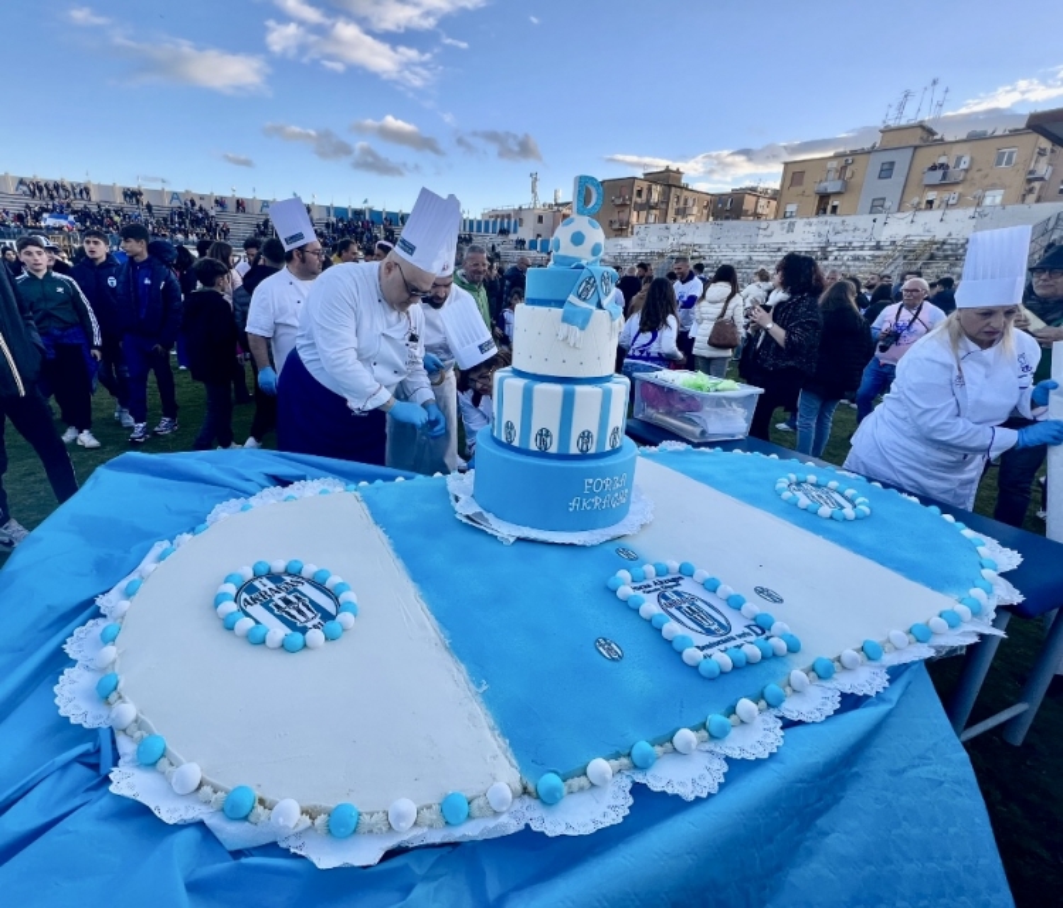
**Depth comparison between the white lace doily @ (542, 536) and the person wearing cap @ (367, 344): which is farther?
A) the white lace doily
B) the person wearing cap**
B

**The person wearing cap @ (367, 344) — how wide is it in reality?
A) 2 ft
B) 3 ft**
A

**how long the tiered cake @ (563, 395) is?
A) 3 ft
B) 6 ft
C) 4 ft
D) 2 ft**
A

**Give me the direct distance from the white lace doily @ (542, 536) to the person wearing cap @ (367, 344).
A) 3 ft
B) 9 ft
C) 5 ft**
A

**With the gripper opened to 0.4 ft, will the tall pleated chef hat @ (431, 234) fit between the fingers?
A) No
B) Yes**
A

